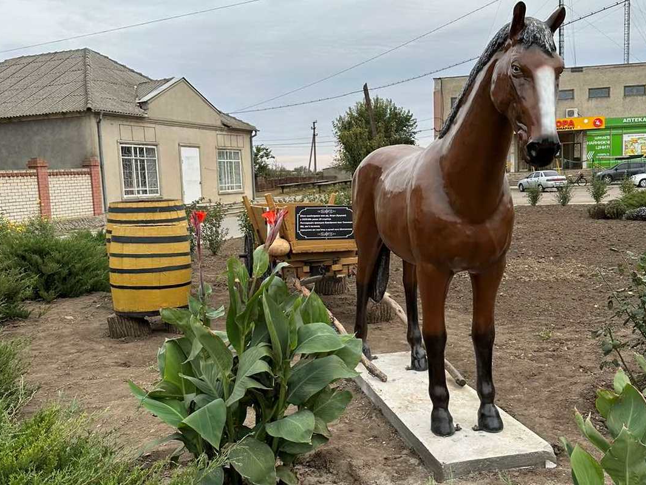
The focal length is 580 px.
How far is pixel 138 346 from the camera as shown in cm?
523

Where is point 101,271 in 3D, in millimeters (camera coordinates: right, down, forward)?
(-2935, 382, 7703)

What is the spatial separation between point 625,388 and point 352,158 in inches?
1172

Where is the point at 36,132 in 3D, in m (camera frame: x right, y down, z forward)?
(-9.36, -3.59, 19.09)

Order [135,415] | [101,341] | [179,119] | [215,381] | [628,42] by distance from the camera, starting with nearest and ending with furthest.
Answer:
[215,381]
[135,415]
[101,341]
[179,119]
[628,42]

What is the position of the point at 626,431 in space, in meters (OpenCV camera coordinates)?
(0.69, 0.43, 1.30)

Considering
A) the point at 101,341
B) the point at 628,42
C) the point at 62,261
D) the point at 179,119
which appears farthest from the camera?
the point at 628,42

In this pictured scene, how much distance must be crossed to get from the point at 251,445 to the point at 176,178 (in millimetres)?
20690

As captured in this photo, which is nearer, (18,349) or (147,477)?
(147,477)

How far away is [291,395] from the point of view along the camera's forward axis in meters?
2.53

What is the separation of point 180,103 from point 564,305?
738 inches

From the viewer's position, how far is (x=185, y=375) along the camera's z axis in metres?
2.58

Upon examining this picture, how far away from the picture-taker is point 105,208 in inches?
748

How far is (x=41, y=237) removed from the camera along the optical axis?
7548 millimetres

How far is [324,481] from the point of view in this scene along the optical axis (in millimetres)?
2770

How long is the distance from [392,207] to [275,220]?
1022 millimetres

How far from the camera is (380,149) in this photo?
421cm

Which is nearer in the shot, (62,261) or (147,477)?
(147,477)

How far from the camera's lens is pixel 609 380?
3.89m

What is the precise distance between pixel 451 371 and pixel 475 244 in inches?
49.6

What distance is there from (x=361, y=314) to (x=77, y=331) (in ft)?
10.3

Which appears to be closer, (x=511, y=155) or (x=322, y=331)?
(x=322, y=331)

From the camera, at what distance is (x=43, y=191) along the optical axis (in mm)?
16716
